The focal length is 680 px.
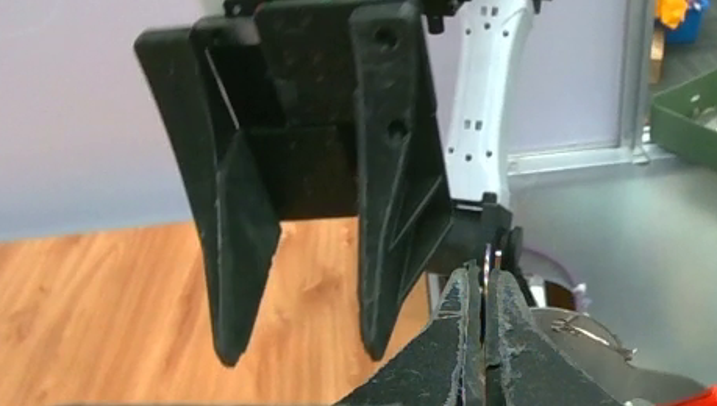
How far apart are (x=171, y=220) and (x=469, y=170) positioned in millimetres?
547

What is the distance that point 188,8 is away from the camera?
0.826 meters

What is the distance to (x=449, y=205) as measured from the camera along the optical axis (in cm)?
28.8

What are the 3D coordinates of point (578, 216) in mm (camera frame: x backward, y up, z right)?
(-782, -16, 265)

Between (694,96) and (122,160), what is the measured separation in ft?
2.561

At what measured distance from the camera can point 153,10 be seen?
2.717ft

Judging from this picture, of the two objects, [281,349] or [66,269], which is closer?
[281,349]

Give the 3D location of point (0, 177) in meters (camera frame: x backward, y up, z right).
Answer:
(-0.959, 0.033, -0.447)

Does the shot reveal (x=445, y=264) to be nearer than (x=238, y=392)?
Yes

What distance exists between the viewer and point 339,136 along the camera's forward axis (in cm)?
27.6

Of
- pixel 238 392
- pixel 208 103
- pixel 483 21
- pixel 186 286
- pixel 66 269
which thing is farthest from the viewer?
pixel 66 269

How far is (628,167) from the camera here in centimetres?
85.0

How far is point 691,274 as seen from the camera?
67.0 cm

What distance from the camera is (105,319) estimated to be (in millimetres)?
772

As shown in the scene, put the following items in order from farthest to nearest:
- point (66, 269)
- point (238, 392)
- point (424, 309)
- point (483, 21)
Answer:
point (66, 269) > point (424, 309) > point (238, 392) > point (483, 21)

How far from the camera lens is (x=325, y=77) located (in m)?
0.258

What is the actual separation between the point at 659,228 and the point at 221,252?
24.50 inches

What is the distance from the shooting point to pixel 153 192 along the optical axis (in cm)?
96.9

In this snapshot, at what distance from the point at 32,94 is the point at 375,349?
78.2 cm

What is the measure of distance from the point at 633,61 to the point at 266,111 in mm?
681

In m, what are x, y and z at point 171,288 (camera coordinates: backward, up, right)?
(-0.799, -0.094, -0.201)

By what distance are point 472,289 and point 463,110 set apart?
0.471m

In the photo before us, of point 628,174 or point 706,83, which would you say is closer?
point 628,174
